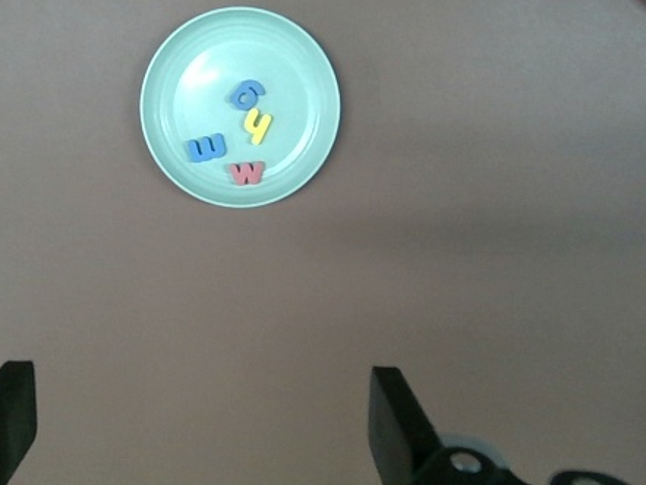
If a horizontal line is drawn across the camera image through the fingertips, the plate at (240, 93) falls above it.
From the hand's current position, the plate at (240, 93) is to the right.
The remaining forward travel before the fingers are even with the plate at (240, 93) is 42 centimeters.
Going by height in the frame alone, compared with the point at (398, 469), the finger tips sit higher.
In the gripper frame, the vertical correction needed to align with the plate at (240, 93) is 11 centimeters up.
